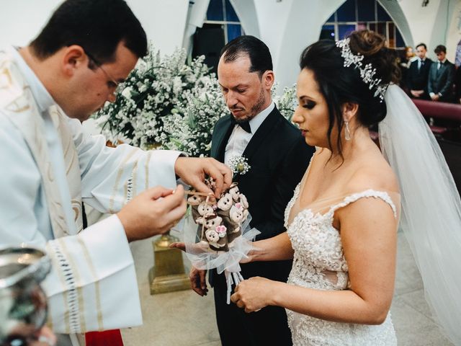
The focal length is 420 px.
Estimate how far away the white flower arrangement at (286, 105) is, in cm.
299.6
